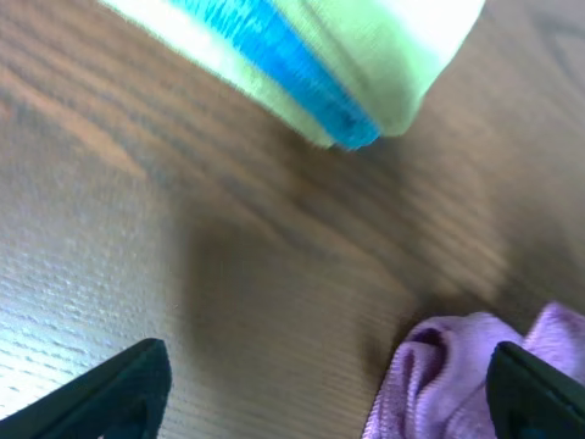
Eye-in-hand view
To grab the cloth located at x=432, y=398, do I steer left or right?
Right.

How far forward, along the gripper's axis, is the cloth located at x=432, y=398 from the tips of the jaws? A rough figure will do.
Around 67mm.

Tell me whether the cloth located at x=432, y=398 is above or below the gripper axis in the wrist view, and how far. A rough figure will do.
Down by 93mm.

